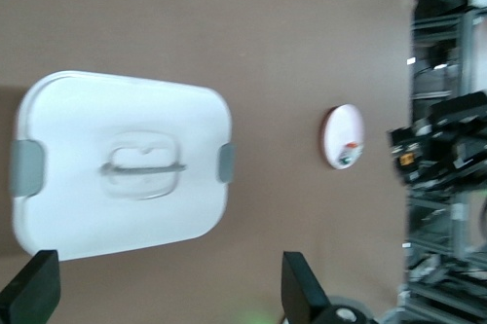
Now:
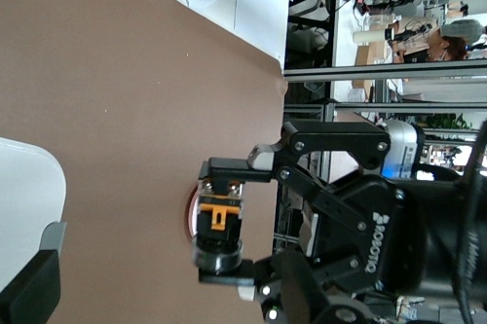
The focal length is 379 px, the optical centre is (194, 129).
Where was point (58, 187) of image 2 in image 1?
[225, 117]
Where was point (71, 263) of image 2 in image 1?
[231, 181]
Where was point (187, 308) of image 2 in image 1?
[328, 221]
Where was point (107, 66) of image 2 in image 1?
[239, 16]
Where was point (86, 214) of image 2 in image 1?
[237, 142]
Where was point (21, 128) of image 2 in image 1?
[183, 78]
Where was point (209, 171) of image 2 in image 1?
moved
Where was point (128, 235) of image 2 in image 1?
[272, 159]
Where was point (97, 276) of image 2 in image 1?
[252, 192]
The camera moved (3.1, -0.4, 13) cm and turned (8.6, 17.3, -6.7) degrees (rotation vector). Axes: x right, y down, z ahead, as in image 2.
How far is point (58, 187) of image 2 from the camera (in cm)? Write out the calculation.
Match in image 1: (225, 117)
Lens distortion: small
Without the rotation = (225, 117) rotated by (-8.6, -17.3, 6.7) degrees = (107, 172)
Disparity in x = 107 - 58 = 49 px
Pixels from centre = 107 - 194 = -87 px
Depth = (focal length * move right - pixels from centre * move ahead) / disparity = (379 * 3.1 - (-87) * 13) / 49 = (1174.9 - (-1131)) / 49 = 2305.9 / 49 = 47.1 cm
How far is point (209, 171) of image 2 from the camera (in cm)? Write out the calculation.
Match in image 1: it moved, so can't triangulate
Estimated depth: about 24.4 cm
